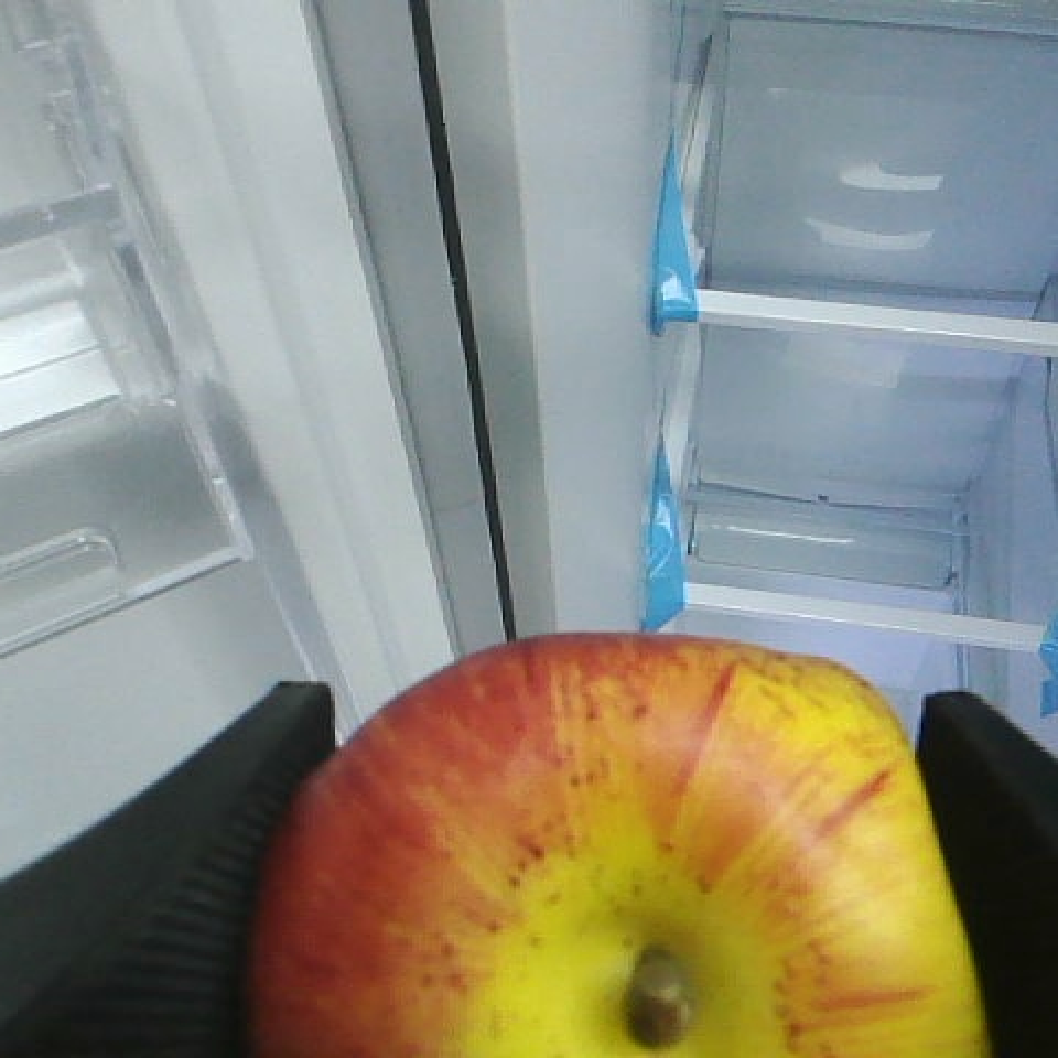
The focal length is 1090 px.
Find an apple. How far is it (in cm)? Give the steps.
Pixel: (624, 862)
Edge pixels: (278, 846), (937, 846)
Size in the image = 937 − 278 = 659 px
Actual size ≈ 5.8 cm
Depth = focal length × actual size ÷ size in the image = 1090 × 5.8 ÷ 659 = 9.6 cm
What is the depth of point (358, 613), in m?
0.33
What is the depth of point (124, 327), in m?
0.24
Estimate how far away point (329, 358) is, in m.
0.27
